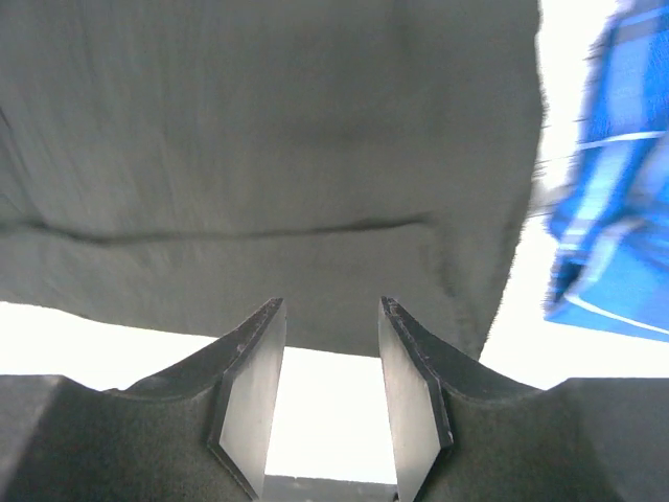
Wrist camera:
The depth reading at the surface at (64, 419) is 35 mm.
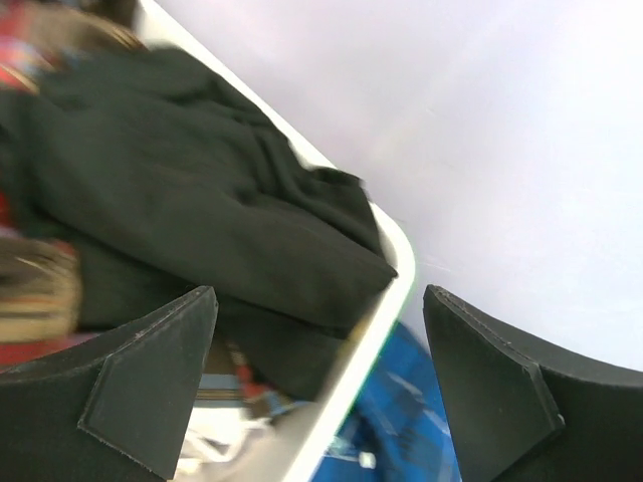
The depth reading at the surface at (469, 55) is 263 mm.
